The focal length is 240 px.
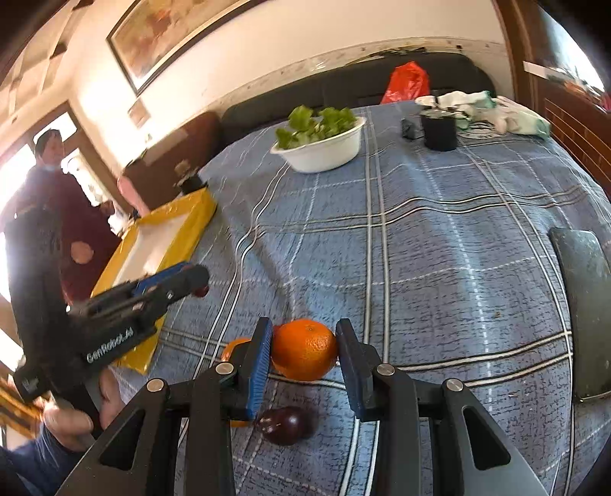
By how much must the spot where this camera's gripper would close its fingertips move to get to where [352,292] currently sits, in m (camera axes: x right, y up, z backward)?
(0.040, 0.014, -0.054)

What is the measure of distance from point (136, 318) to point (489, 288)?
23.1 cm

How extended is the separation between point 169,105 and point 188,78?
1.212 feet

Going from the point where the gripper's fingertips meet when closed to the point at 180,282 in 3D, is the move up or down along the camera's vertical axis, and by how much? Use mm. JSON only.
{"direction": "up", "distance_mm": 23}

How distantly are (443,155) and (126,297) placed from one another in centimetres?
40.0

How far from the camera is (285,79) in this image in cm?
128.1

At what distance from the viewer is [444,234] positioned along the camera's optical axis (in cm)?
17.9

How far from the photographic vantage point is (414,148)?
285 millimetres

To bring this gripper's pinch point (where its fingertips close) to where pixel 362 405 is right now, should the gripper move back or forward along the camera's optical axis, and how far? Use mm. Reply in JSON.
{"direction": "back", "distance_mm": 67}

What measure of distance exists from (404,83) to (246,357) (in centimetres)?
106.8

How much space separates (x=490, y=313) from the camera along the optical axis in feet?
0.400

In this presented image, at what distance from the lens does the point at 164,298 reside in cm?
13.4

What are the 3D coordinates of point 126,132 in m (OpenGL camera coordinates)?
(-2.039, 1.525, -1.832)

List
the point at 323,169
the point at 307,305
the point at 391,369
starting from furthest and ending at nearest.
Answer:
the point at 323,169, the point at 307,305, the point at 391,369

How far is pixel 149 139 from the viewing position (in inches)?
75.01

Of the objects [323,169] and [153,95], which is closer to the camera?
[323,169]

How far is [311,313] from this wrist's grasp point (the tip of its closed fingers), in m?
0.053

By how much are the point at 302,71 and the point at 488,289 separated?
171.7 cm

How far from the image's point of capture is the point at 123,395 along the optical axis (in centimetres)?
18.7

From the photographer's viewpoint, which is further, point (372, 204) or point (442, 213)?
point (372, 204)

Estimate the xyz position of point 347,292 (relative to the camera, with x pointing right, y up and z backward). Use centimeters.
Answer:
(3.7, -2.3, -18.5)

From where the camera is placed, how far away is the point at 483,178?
0.199 m

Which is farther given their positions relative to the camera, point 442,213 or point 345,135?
point 345,135

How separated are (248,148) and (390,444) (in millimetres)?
651

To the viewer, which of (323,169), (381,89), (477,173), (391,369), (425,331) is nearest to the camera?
(391,369)

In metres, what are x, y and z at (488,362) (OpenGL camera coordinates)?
(0.119, -0.063, -0.104)

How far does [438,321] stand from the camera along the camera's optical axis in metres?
0.139
